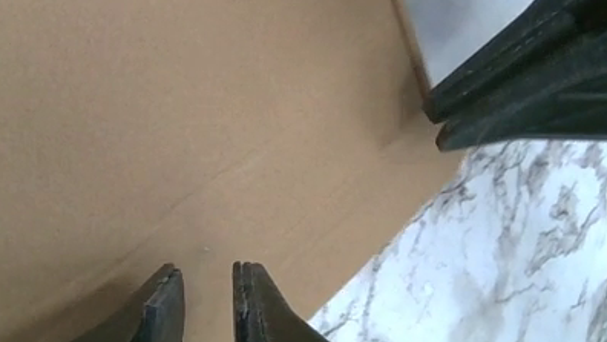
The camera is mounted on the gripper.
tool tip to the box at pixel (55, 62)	6 cm
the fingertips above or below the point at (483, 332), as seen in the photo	above
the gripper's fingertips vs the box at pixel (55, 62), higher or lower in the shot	lower
